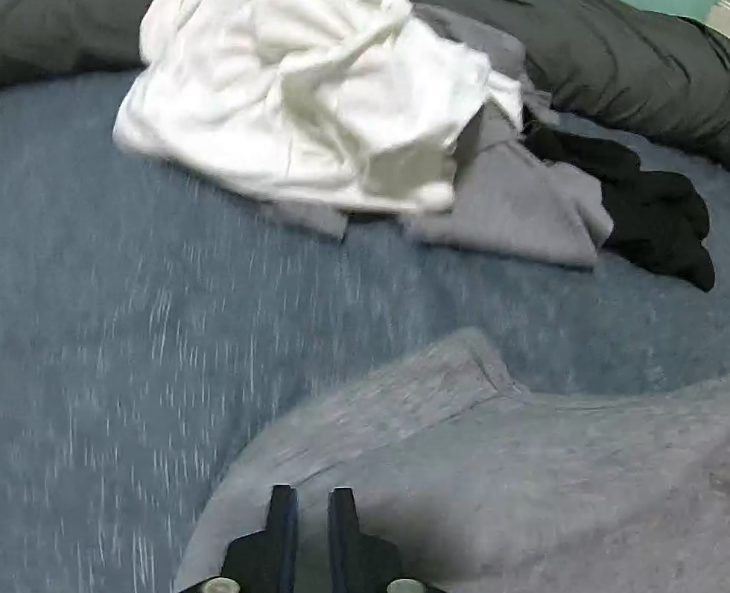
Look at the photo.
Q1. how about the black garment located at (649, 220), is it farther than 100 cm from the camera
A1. no

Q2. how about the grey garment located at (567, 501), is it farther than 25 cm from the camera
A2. no

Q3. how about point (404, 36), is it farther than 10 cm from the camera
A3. yes

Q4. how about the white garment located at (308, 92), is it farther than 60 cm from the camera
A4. no

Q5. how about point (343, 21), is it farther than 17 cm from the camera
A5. yes

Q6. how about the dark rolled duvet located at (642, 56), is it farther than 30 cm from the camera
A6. yes

